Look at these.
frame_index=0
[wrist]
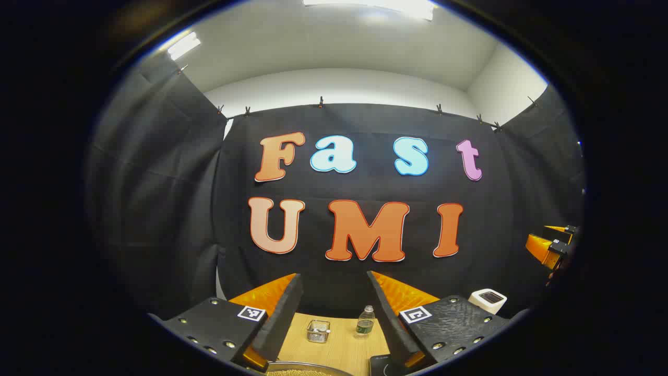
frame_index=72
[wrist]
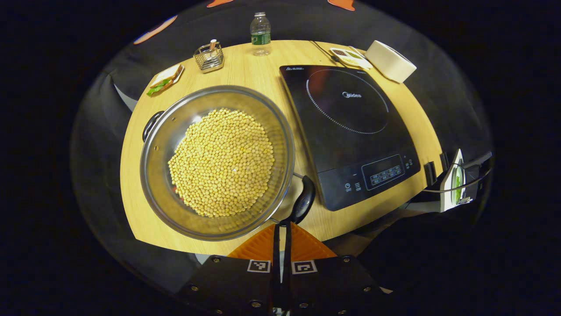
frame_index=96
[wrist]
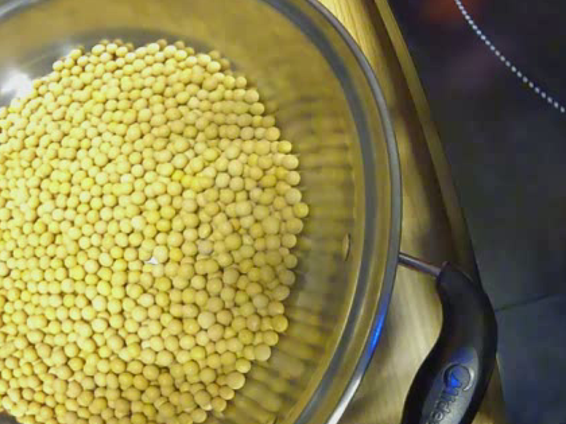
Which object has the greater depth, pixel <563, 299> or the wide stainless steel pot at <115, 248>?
The wide stainless steel pot at <115, 248>

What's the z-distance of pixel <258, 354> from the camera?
About 0.154 m

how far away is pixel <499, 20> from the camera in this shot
About 0.153 m

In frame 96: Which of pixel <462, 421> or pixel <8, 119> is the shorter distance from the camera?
Pixel <462, 421>

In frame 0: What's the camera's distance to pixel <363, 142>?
About 0.544 m

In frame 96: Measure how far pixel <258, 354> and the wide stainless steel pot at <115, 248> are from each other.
About 0.076 m

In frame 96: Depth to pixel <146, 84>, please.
About 0.185 m

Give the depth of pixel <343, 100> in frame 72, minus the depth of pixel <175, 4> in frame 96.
0.041 m

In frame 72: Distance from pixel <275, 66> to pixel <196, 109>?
About 0.243 m

